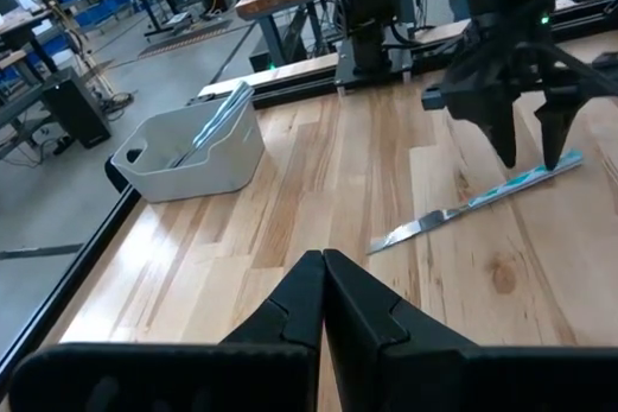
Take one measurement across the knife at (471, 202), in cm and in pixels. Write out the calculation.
Actual span ≈ 22.5 cm
Edges: (370, 247), (581, 155)
Span in pixels = √((581 - 370)² + (247 - 155)²) = 230 px
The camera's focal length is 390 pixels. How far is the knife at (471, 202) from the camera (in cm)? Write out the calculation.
Depth = focal length · actual span / span in pixels = 390 · 22.5 / 230 = 38.2 cm
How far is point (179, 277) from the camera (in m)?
0.436
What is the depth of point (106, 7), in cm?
535.3
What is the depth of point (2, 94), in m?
3.533
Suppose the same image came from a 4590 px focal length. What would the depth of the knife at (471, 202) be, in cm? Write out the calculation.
Depth = focal length · actual span / span in pixels = 4590 · 22.5 / 230 = 449.0 cm
